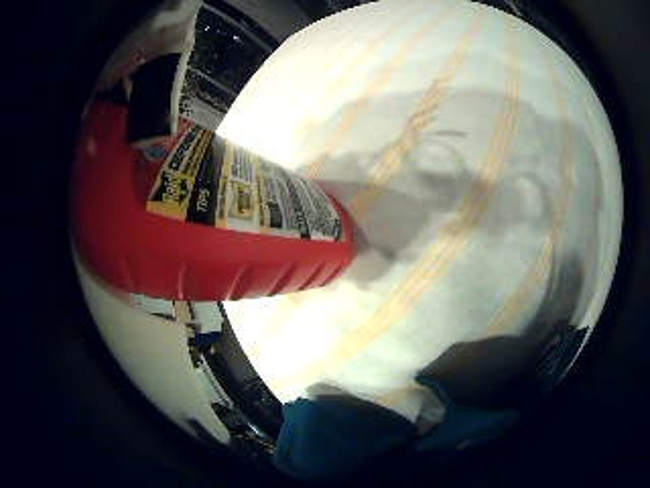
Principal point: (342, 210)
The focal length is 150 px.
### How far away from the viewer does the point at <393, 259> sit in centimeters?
I'd estimate 9.5cm.

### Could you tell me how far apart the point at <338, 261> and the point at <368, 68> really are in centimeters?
Best guess: 22.3cm.

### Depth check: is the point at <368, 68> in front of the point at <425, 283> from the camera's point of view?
nope

